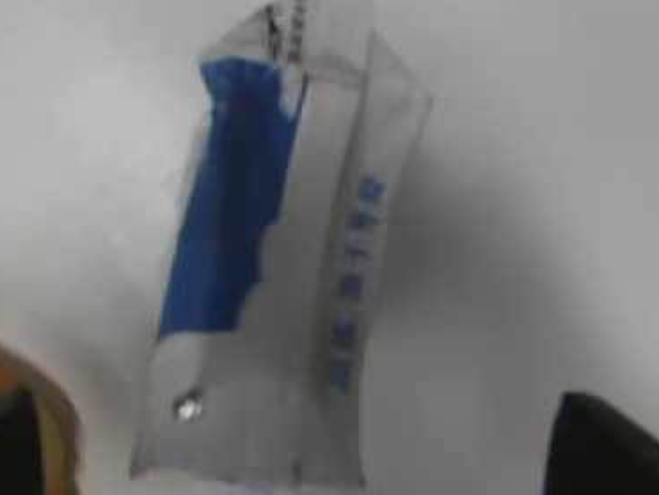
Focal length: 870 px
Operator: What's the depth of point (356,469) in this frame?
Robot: Approximately 25.3 centimetres.
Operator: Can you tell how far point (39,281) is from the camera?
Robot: 24.7 centimetres, roughly.
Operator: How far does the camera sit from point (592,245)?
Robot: Depth: 26.5 centimetres.
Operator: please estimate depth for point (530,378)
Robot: Somewhere near 26.4 centimetres.
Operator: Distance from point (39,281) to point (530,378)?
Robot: I'd say 14.6 centimetres.
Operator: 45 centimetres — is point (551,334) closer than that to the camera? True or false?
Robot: true
